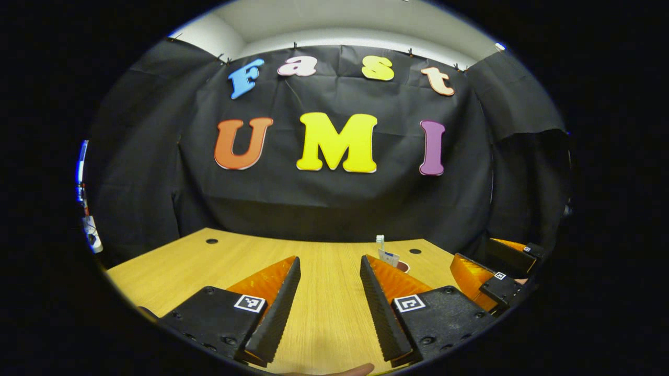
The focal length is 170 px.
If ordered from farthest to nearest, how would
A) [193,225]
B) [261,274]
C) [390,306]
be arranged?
1. [193,225]
2. [261,274]
3. [390,306]

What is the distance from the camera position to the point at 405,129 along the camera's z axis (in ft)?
1.602

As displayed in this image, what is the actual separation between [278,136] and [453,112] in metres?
0.671

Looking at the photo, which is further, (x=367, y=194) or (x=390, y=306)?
(x=367, y=194)

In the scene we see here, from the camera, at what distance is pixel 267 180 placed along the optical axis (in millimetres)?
446

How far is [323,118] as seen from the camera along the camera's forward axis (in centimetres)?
47.2

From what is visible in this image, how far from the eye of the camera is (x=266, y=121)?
45.4cm

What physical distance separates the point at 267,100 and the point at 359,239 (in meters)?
0.603

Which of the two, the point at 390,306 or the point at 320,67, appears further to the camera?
the point at 320,67

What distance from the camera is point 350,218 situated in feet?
1.583

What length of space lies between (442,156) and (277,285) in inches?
25.51

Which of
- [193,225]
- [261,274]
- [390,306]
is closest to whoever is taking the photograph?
[390,306]

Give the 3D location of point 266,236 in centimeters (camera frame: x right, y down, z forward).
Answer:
(-20.2, 15.7, 47.0)

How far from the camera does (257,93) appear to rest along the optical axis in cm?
44.9

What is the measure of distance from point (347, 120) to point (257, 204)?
398 millimetres

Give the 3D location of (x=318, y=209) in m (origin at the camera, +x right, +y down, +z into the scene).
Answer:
(-0.039, 0.055, 0.466)

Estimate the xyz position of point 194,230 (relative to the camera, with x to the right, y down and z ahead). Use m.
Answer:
(-0.500, 0.159, 0.435)

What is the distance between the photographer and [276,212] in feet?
1.500

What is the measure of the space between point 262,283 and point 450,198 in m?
0.655

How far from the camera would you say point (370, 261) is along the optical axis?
12.5cm

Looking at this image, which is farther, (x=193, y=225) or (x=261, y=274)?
(x=193, y=225)

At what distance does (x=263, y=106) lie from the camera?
45.3cm

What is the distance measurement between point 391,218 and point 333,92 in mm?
509
